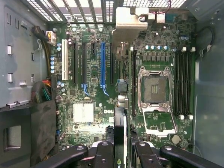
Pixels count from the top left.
Which sits in front relative to the camera, the gpu near 120,141 or the surface at 134,67?
The gpu near 120,141
Which sits in front relative to the camera, the surface at 150,131 or the surface at 158,163?
The surface at 158,163
What's the spatial distance between the surface at 67,20 and the gpu near 120,141 (cm)?
Roughly 27.7cm
Depth of the surface at 60,147 from the viewer (cm)?
Roughly 33.0cm
Depth of the surface at 108,39 from the viewer (cm)?
Roughly 32.5cm
How far from the camera would you say the surface at 86,131 is (cm)?
Roughly 32.9cm
